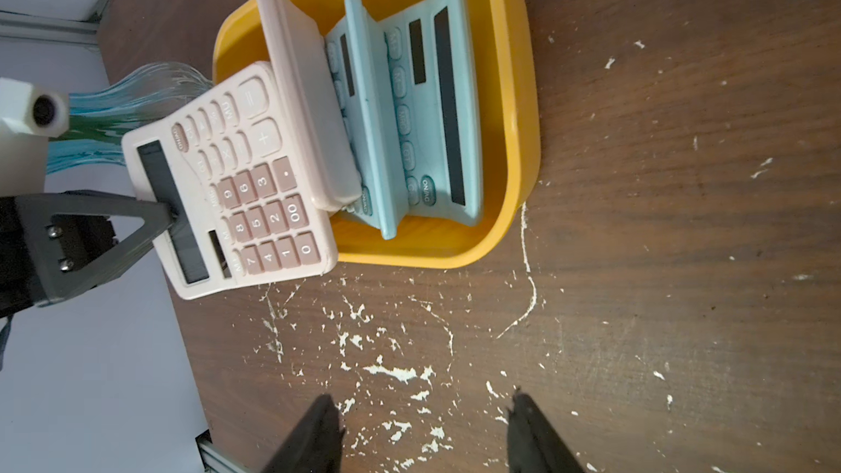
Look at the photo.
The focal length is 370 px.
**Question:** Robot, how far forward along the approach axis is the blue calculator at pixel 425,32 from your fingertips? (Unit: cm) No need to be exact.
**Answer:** About 16 centimeters, forward only.

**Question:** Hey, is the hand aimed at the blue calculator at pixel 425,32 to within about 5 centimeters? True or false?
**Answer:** false

